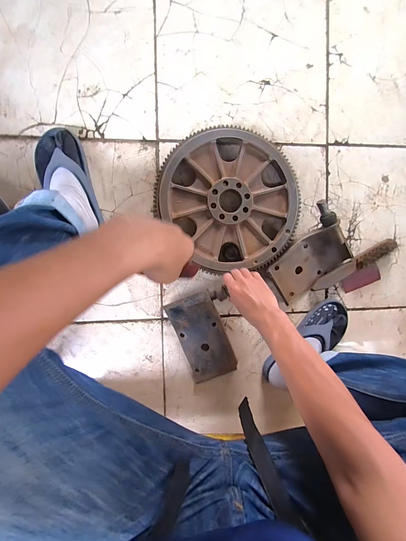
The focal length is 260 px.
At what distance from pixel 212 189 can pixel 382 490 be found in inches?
20.19

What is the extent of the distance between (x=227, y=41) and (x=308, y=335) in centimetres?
68.2

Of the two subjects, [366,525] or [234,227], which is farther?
[234,227]

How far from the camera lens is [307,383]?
1.059 feet

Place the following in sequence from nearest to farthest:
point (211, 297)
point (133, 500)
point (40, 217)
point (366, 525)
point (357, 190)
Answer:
point (366, 525)
point (133, 500)
point (40, 217)
point (211, 297)
point (357, 190)

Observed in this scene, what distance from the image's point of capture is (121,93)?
0.576 meters

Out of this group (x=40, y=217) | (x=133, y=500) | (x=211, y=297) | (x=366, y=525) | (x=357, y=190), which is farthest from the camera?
(x=357, y=190)

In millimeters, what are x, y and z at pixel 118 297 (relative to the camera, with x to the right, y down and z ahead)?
(-191, 61, 594)

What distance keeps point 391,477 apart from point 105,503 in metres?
0.257

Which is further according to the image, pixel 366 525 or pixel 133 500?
pixel 133 500

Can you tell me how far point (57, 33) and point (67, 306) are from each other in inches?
26.64

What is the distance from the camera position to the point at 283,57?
604 mm

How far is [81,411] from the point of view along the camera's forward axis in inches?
9.77

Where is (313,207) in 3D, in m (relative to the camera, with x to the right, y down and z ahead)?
(0.267, -0.154, 0.636)

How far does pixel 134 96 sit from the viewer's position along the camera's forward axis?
58.0cm

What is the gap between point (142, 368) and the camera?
613 mm

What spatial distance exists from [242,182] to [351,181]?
0.285 meters

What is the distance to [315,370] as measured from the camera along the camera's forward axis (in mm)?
332

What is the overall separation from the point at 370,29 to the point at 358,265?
550 millimetres

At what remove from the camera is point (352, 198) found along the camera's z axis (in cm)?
64.4

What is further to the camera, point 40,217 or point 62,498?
point 40,217

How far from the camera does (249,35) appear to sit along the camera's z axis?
59.4 cm

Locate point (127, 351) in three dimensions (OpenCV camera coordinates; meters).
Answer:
(-0.175, 0.188, 0.611)
